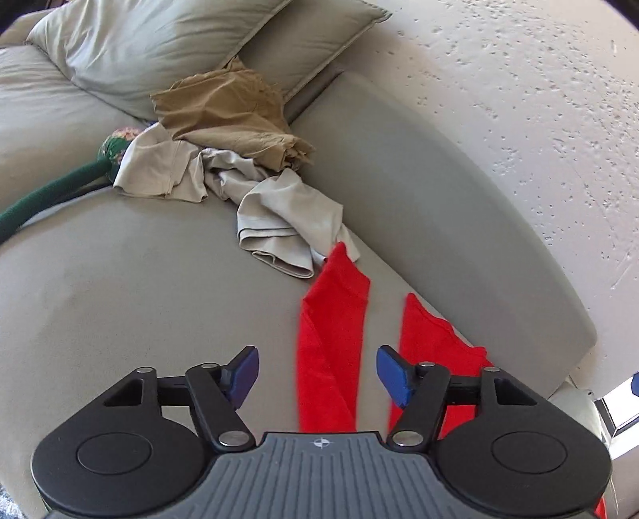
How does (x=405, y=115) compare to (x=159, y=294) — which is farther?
(x=405, y=115)

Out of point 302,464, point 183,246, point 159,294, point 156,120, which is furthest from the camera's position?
point 156,120

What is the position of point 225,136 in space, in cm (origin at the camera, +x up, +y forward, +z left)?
(20.5, 37.1, 14.0)

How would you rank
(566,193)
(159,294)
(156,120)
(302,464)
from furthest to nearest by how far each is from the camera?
(566,193) > (156,120) > (159,294) > (302,464)

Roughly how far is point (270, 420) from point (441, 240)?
17.50 inches

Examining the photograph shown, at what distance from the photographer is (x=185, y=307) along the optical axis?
24.7 cm

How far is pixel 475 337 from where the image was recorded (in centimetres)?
53.1

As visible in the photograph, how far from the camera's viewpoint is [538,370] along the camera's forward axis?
508 mm

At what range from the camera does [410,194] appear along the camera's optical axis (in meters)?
0.526

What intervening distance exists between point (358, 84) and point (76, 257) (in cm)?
58.5

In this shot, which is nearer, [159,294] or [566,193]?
[159,294]

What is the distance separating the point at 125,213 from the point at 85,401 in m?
0.209

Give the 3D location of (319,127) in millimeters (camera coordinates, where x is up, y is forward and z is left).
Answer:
(310, 546, 8)

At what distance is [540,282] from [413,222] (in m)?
0.301

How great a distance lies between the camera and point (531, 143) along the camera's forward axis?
0.483 m

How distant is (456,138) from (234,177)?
19.53 inches

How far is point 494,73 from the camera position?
45.0cm

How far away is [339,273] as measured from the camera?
0.383 m

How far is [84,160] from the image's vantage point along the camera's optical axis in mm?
257

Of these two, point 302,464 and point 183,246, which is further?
point 183,246

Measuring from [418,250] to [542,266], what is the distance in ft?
0.904

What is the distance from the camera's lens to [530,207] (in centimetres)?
54.4

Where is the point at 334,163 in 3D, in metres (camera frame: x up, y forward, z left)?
(0.228, 0.548, -0.022)
